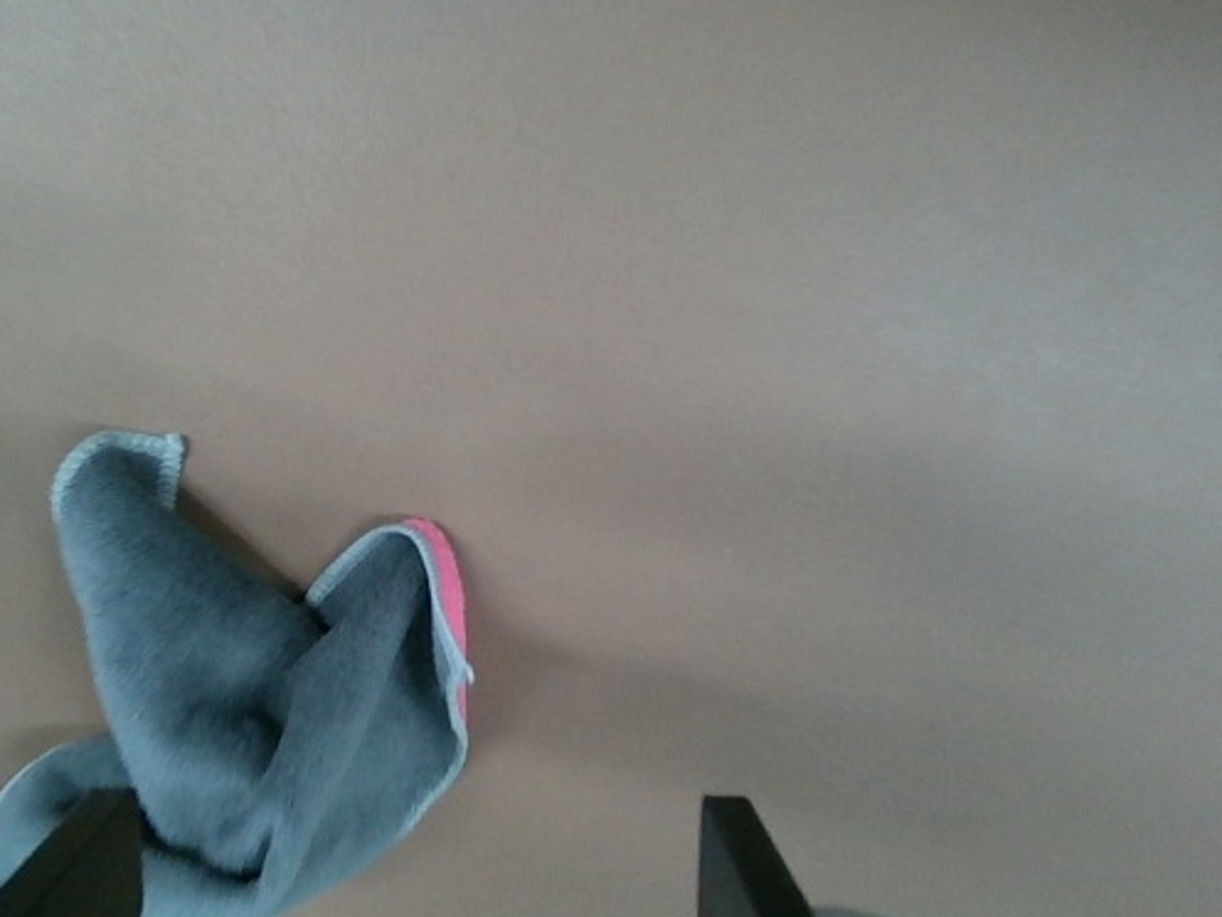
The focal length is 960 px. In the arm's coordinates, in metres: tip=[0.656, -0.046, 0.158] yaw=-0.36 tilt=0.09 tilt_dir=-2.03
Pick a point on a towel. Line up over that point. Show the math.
Towel: at (284, 730)
Going straight down, the gripper lands at: (458, 555)
Error right in the image ≈ -0.052 m
Error up in the image ≈ -0.042 m
Image right, in the arm's axes = (cos(yaw), sin(yaw)) = (cos(-0.36), sin(-0.36)) = (0.936, -0.352)
Image up, in the arm's axes = (-sin(yaw), cos(yaw)) = (0.352, 0.936)
Move = error right · image right + error up · image up = -0.052 · (0.936, -0.352) + (-0.042) · (0.352, 0.936) = (-0.063, -0.021) m
Goal = tip + move = (0.656, -0.046) + (-0.063, -0.021) = (0.593, -0.067) m
Length of the move = √((-0.063)² + (-0.021)²) = 0.066 m
Lined up before the move (within 0.02 m)? 0.066 ≥ 0.02, so no
